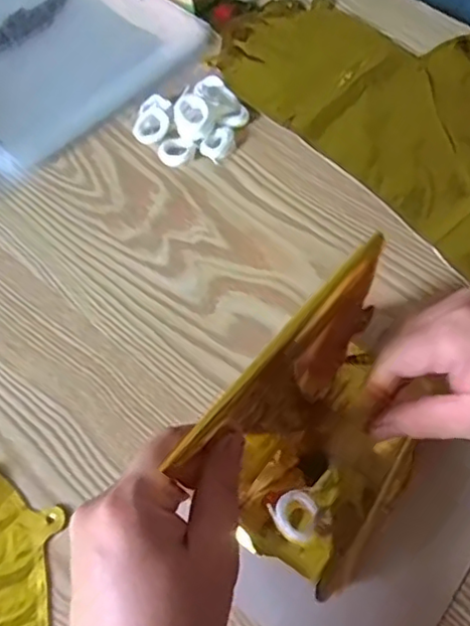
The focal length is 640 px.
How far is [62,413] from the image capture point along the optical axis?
411 mm

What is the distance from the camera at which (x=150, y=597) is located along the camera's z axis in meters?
0.236

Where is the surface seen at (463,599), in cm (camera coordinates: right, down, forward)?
(12.2, 15.3, 31.8)

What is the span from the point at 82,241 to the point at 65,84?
19.9cm

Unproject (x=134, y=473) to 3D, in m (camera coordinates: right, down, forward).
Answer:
(-0.039, 0.064, 0.257)

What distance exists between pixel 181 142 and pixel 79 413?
224mm

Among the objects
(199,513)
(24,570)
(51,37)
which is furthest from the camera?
(51,37)

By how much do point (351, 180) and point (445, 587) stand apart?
0.956 feet

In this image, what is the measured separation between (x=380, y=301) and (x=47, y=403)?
0.733 feet

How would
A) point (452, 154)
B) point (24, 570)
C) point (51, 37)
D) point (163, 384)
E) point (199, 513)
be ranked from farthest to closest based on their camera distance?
point (51, 37) > point (452, 154) > point (163, 384) > point (24, 570) > point (199, 513)

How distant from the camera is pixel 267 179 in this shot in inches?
19.33

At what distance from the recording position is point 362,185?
1.552ft

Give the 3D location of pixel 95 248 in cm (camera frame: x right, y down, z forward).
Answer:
(-9.7, -4.4, 47.7)

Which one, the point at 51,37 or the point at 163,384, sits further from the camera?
the point at 51,37

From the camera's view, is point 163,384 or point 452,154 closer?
point 163,384

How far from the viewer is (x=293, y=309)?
1.402ft

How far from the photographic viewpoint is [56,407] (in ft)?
1.358

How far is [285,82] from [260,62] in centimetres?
3.0

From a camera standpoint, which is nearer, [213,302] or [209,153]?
[213,302]

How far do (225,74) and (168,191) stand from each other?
0.128 meters

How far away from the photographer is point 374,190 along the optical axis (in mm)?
469

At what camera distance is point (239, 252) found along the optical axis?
45.9 centimetres

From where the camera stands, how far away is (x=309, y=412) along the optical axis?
0.324m
